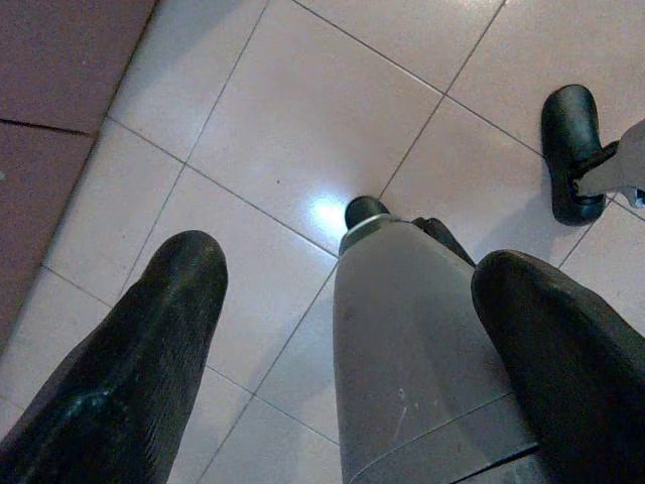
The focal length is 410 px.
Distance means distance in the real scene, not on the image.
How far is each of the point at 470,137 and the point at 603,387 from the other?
582mm

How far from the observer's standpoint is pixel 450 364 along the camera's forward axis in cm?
10.2

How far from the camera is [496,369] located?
0.095 metres

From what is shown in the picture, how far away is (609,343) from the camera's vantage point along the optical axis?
2.50 inches

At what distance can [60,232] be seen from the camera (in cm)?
68.1

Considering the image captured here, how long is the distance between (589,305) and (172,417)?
0.076 m

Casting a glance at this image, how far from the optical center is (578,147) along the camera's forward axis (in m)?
0.560

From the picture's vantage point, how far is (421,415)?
0.098 meters

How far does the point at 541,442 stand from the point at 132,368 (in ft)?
0.238

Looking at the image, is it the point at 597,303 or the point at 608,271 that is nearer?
the point at 597,303

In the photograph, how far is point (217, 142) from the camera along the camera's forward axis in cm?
62.5

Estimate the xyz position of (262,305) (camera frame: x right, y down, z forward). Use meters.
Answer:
(-0.104, 0.108, 0.676)

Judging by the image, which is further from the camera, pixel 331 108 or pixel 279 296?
pixel 279 296

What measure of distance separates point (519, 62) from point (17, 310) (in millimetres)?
921

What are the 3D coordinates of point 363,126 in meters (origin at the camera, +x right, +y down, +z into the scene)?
(0.056, -0.167, 0.594)

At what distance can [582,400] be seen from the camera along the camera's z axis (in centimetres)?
6.5

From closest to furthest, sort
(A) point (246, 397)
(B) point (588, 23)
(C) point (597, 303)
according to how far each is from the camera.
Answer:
(C) point (597, 303) < (B) point (588, 23) < (A) point (246, 397)

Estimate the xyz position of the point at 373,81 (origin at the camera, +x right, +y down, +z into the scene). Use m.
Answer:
(0.069, -0.228, 0.578)

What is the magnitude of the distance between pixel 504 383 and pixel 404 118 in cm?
54.5

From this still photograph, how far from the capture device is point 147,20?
0.592 metres

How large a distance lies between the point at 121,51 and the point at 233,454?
0.705 meters

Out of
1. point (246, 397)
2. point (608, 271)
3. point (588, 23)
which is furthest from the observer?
point (246, 397)

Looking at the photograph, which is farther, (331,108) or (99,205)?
(99,205)
